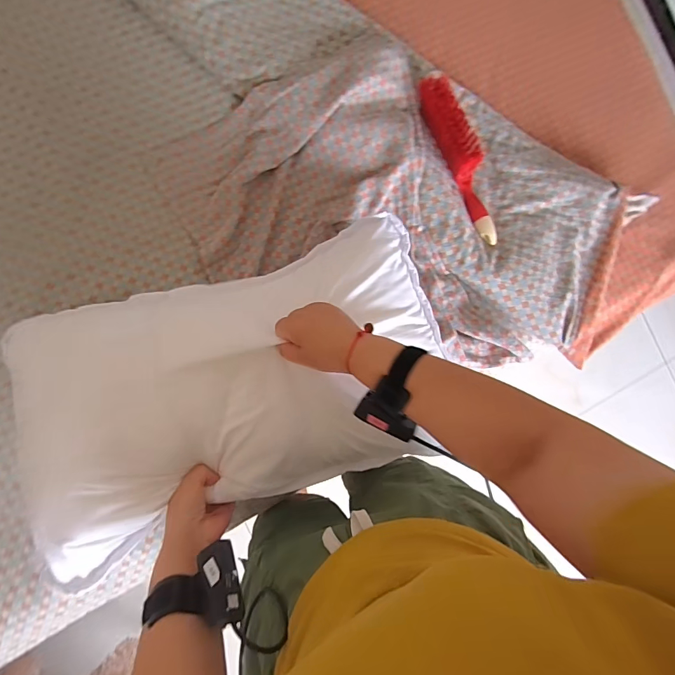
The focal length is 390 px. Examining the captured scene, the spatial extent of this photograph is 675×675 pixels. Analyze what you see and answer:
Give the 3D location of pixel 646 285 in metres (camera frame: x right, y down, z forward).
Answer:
(0.625, -0.106, 0.790)

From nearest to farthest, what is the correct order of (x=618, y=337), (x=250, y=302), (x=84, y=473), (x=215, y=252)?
(x=84, y=473) < (x=250, y=302) < (x=215, y=252) < (x=618, y=337)

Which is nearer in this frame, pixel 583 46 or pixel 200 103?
pixel 200 103

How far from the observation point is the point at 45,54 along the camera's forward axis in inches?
26.32

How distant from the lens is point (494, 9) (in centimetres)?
80.1

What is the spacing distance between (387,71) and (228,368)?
58.0cm

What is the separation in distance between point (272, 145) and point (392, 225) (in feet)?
0.88

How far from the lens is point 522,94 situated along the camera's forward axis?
2.558 ft

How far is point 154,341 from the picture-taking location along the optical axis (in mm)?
489

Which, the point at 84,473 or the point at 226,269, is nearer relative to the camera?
the point at 84,473

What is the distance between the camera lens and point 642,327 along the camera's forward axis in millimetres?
1411

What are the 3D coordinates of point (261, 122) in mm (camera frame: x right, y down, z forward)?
(-138, -389, 707)

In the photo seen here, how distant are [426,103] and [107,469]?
741 mm

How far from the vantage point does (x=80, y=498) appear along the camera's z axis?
43.1cm

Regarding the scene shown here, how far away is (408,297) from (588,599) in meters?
0.47

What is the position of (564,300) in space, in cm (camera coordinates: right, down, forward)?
(41.9, -6.9, 71.9)

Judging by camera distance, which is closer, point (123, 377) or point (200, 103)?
point (123, 377)

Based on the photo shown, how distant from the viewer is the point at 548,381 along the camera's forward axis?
4.392 ft

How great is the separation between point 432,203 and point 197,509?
614mm

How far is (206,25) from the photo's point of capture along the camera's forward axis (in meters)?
0.67

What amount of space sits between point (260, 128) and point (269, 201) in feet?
0.44

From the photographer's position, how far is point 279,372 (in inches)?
19.54

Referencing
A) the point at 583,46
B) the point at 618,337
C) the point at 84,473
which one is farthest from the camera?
the point at 618,337
